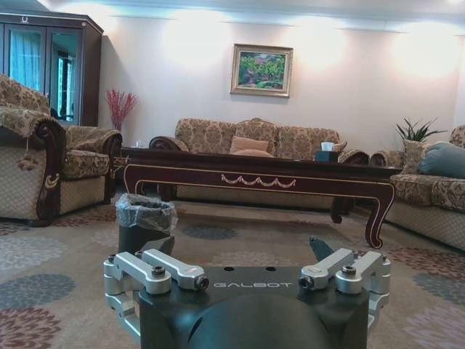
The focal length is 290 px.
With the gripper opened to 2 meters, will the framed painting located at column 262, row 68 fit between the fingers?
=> Yes
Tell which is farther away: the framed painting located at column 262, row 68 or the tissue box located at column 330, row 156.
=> The framed painting
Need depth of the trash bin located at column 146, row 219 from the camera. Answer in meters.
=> 1.13 meters
